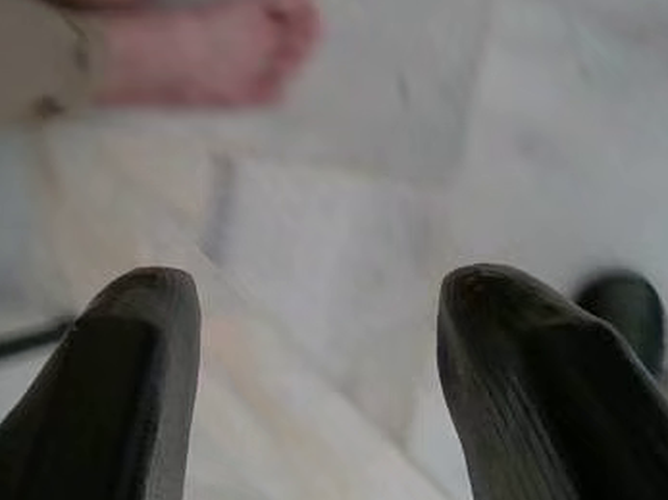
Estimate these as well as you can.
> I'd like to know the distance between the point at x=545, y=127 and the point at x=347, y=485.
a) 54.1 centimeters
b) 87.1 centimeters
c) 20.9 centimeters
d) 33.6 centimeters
d) 33.6 centimeters
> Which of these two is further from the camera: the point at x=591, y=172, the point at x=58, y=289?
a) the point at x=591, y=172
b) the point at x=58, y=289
b) the point at x=58, y=289
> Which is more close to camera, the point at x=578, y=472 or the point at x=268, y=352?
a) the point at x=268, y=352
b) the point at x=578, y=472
b) the point at x=578, y=472
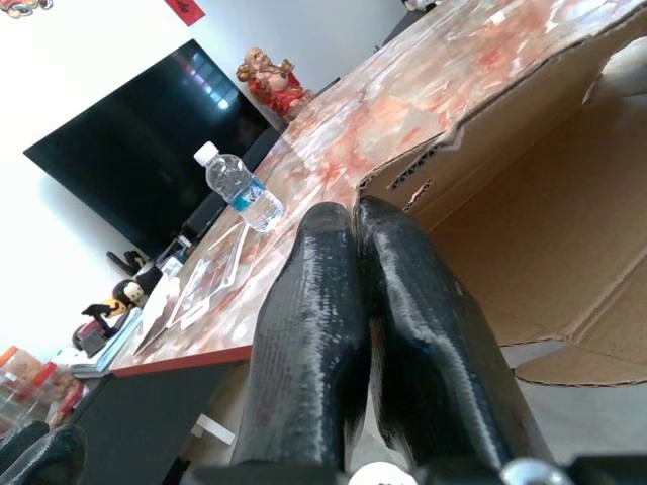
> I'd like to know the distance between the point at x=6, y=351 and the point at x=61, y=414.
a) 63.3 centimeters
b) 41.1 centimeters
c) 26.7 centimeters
c) 26.7 centimeters
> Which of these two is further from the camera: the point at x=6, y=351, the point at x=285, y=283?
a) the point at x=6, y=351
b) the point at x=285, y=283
a) the point at x=6, y=351
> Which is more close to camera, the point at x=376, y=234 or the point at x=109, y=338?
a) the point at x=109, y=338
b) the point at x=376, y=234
b) the point at x=376, y=234
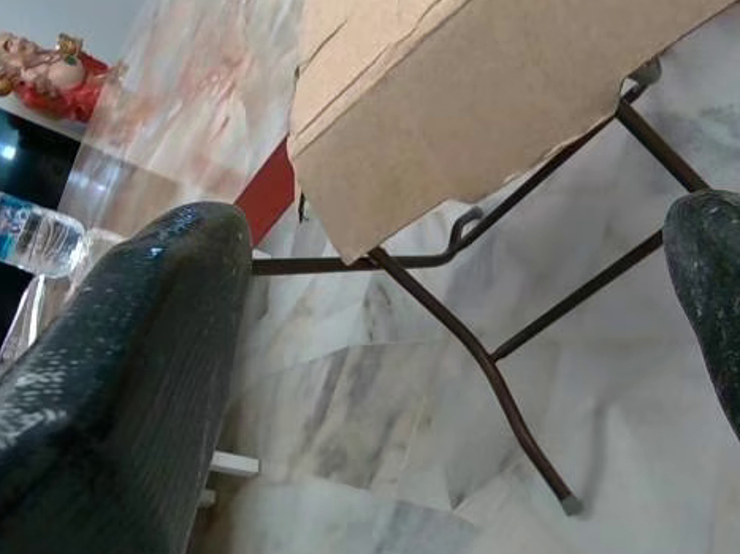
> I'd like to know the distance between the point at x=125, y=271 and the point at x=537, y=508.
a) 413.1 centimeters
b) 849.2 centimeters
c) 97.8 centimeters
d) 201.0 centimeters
c) 97.8 centimeters
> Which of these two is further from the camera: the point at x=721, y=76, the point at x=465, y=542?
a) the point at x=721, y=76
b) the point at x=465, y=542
b) the point at x=465, y=542
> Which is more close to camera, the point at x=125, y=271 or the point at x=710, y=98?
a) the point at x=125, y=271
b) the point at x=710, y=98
a) the point at x=125, y=271
